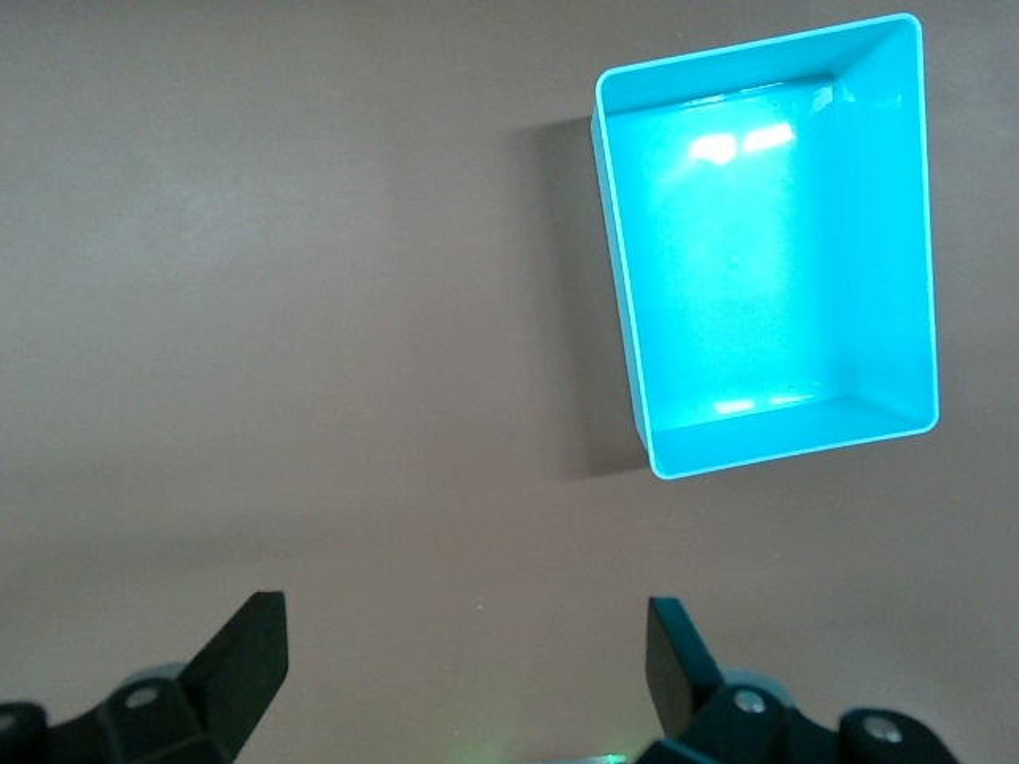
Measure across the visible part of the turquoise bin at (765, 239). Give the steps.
Physical size ≈ 33.0 cm
Opposite edges: (750, 43), (811, 450)
Size in pixels = √((811 - 750)² + (450 - 43)²) = 412 px
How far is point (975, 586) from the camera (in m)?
0.651
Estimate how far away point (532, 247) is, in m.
0.575
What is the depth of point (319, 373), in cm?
59.4
